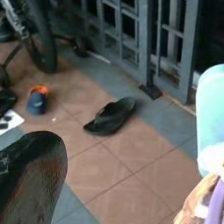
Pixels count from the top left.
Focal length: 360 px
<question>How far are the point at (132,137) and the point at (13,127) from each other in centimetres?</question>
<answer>41</answer>
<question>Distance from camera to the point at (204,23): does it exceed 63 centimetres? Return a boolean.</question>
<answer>True</answer>
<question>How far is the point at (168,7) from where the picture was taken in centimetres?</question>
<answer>120</answer>
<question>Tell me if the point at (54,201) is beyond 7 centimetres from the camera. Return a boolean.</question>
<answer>True</answer>
